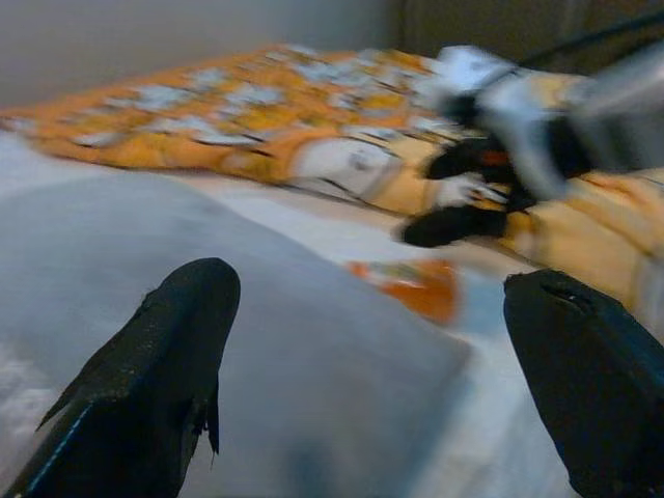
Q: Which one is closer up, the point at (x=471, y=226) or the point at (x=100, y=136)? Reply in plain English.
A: It's the point at (x=471, y=226).
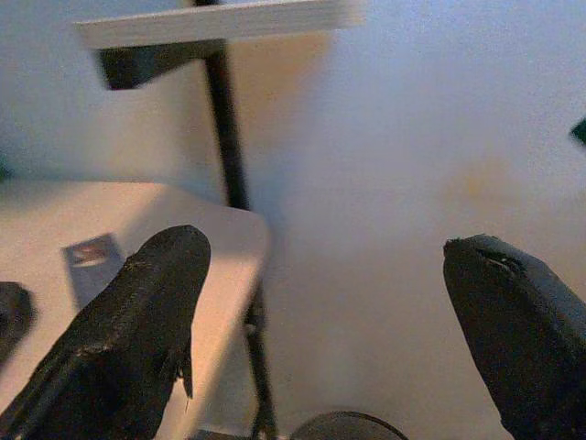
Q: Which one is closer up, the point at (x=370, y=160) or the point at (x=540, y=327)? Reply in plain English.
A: It's the point at (x=540, y=327).
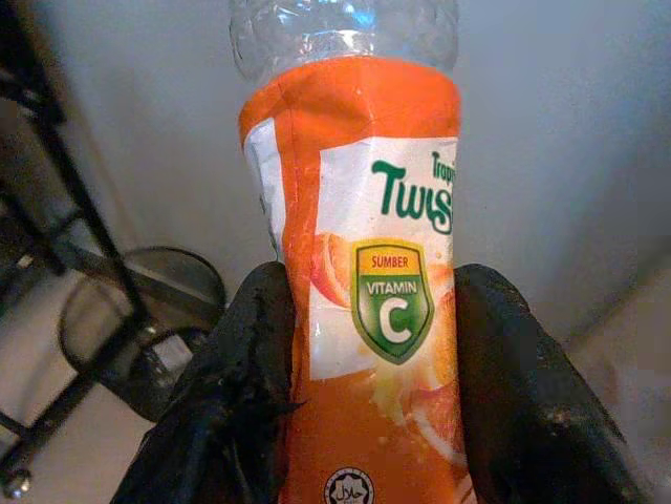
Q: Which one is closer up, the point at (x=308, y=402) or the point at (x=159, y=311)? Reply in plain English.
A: It's the point at (x=308, y=402).
